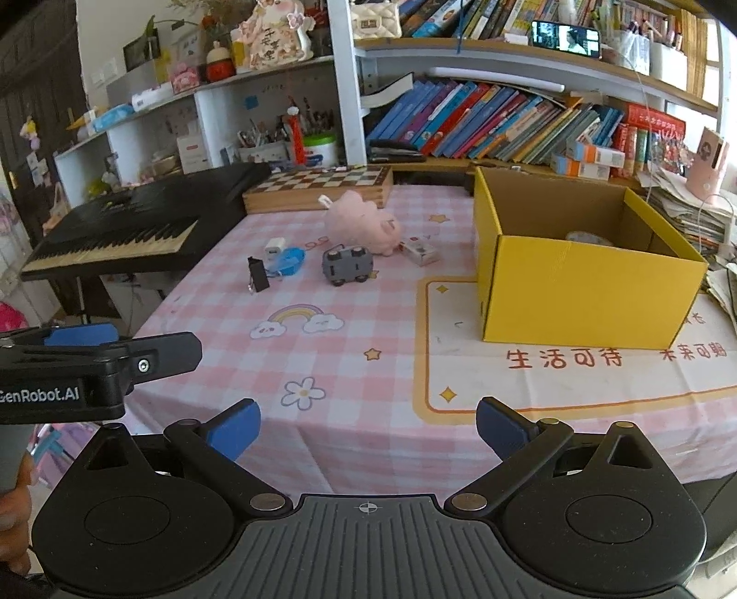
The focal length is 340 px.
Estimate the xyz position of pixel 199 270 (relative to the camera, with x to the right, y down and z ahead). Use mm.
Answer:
(-276, -78, 503)

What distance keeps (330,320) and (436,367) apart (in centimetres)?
13.2

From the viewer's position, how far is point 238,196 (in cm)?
65.5

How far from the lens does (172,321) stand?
40.4cm

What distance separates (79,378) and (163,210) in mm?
770

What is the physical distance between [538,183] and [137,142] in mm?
1225

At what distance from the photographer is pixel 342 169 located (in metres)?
0.688

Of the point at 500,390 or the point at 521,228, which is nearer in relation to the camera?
the point at 500,390

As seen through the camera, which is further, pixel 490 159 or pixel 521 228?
pixel 490 159

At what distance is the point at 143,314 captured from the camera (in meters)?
1.211

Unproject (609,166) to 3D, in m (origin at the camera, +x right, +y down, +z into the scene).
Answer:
(0.569, -0.362, 0.614)

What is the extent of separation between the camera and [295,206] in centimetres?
63.4

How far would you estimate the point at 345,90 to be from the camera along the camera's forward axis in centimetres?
60.0

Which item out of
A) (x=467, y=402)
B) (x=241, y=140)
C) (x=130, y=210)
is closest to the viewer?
(x=467, y=402)

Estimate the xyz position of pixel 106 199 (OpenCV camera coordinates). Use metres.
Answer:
(-0.871, -0.393, 0.837)

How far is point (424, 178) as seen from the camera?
73.2 cm

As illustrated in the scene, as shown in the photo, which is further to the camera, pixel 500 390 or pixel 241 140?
pixel 241 140

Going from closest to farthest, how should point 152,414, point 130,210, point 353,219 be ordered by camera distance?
point 152,414, point 353,219, point 130,210

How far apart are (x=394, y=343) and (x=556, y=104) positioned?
28.07 inches

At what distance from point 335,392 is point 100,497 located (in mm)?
261

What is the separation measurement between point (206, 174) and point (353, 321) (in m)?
0.687

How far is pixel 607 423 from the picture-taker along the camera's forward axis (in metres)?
0.241

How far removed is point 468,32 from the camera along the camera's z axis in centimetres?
54.3
